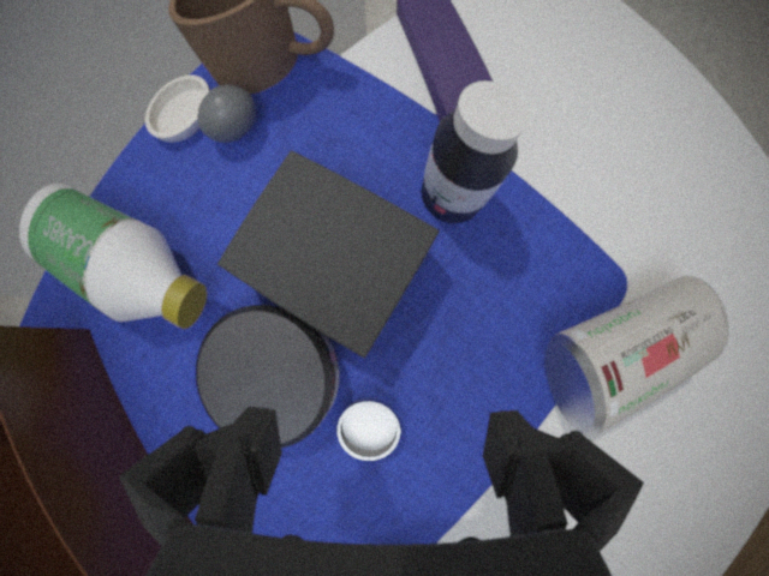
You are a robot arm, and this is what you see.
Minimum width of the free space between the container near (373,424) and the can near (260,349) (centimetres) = 0.8
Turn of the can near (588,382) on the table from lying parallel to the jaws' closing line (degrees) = 19
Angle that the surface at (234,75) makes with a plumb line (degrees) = 2
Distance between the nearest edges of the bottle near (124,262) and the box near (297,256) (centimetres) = 2.0
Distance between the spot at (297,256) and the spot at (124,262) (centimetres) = 10.5
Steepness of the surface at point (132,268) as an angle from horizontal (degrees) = 35
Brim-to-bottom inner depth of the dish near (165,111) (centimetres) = 1.2
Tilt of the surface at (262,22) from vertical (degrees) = 0
